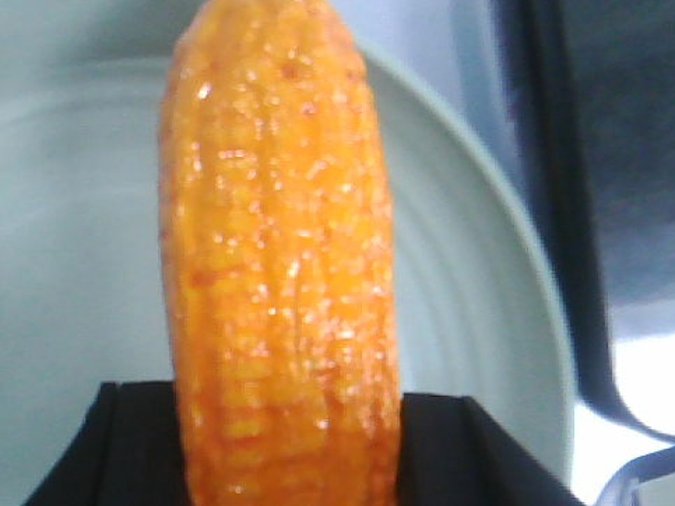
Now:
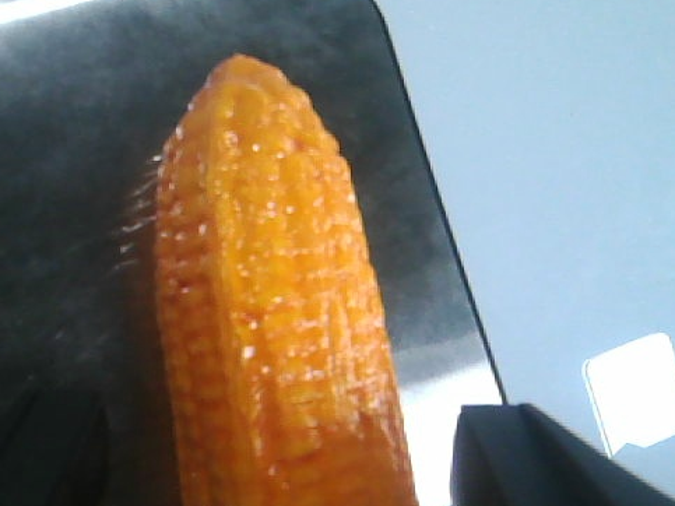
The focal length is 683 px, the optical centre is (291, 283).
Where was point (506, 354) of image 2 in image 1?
out of view
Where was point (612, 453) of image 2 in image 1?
out of view
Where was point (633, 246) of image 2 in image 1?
out of view
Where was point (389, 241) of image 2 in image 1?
out of view
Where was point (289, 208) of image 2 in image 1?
moved
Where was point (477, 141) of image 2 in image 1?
out of view
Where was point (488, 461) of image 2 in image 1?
on the gripper
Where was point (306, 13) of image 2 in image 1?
out of view
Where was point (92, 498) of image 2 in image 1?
on the gripper
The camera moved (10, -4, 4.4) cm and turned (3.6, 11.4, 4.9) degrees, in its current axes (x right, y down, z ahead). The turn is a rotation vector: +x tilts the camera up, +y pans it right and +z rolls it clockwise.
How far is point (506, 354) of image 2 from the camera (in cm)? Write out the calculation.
In image 1: out of view, so can't triangulate
Depth ≈ 22.8 cm
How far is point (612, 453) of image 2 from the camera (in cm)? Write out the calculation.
In image 1: out of view, so can't triangulate
Depth ≈ 23.8 cm
